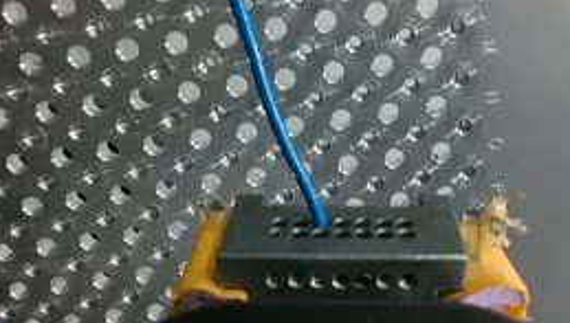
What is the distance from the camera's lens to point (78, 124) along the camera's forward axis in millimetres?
288

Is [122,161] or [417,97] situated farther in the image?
[122,161]

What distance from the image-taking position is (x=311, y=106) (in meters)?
0.274

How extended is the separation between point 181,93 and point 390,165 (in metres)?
0.092

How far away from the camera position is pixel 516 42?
0.844ft

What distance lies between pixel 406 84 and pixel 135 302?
0.529 feet

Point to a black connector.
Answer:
[342, 247]

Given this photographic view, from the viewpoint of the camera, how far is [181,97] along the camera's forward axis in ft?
0.915

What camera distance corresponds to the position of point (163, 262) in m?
0.305

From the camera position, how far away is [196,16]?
0.269m

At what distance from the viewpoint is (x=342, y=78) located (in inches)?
10.59

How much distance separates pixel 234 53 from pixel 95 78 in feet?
0.191

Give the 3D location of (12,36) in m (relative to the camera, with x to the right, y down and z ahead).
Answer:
(-0.108, -0.050, 0.277)

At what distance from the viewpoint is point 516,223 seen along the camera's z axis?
10.66 inches

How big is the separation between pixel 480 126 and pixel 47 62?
179mm

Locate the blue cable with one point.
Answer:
[260, 69]

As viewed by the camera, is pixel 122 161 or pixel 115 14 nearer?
pixel 115 14

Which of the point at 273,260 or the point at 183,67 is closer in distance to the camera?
the point at 273,260

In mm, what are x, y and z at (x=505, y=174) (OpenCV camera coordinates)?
(94, 5, 275)
